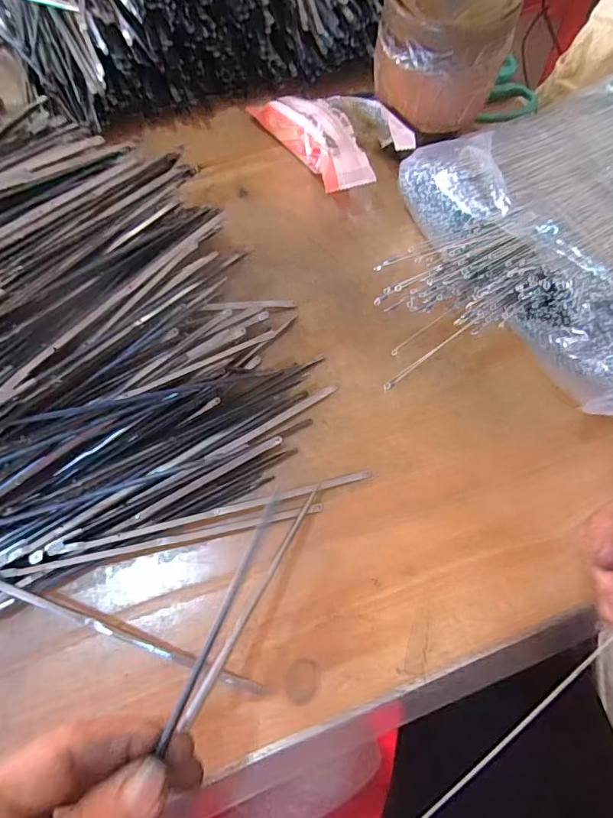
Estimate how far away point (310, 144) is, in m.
0.34
